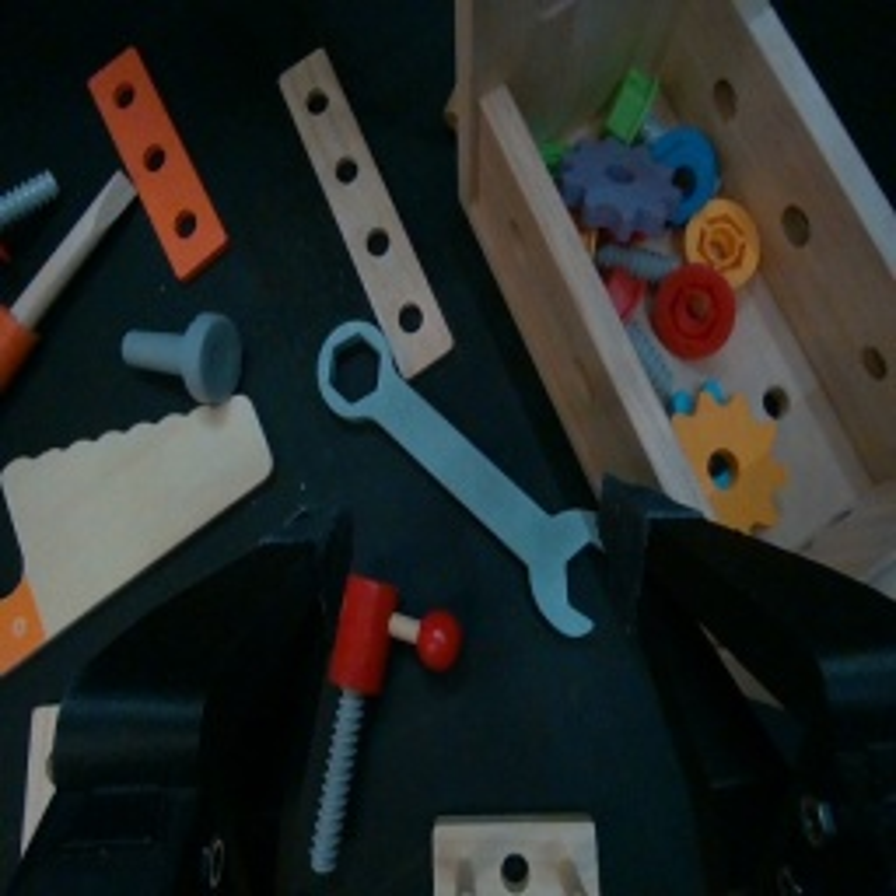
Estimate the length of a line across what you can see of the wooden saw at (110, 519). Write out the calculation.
Real size ≈ 6.2 cm
Edges: (60, 452), (144, 564)
Size in the image = √((144 − 60)² + (564 − 452)²) = 140 px
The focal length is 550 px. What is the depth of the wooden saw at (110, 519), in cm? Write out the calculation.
Depth = focal length × real size ÷ size in the image = 550 × 6.2 ÷ 140 = 24.4 cm
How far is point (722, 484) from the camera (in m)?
0.233
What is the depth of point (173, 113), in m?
0.293
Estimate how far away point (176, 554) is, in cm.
25.6
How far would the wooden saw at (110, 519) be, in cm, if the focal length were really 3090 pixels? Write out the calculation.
Depth = focal length × real size ÷ size in the image = 3090 × 6.2 ÷ 140 = 136.8 cm
